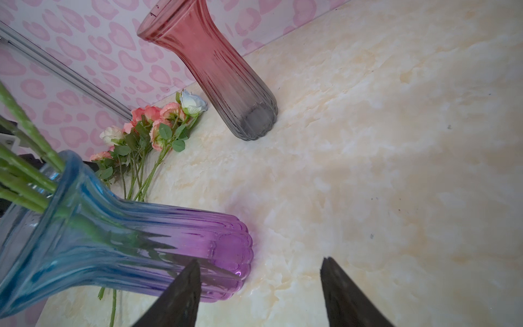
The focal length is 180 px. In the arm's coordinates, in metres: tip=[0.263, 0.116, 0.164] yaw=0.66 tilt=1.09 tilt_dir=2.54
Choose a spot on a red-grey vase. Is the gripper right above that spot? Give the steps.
Red-grey vase: pixel (221, 70)
Going straight down, the gripper lands at: (325, 274)
Gap right in the image ~ -0.070 m
Gap up in the image ~ 0.230 m
Image right, in the arm's axes = (cos(yaw), sin(yaw)) = (cos(0.66), sin(0.66)) = (0.790, 0.613)
Image up, in the arm's axes = (-sin(yaw), cos(yaw)) = (-0.613, 0.790)
Move = gap right * image right + gap up * image up = -0.070 * (0.790, 0.613) + 0.230 * (-0.613, 0.790) = (-0.196, 0.139) m
Goal = tip + move = (0.263, 0.116) + (-0.196, 0.139) = (0.067, 0.255) m
Distance to move = sqrt((-0.196)**2 + 0.139**2) = 0.240 m
Lined up (within 0.02 m)? 0.240 >= 0.02, so no
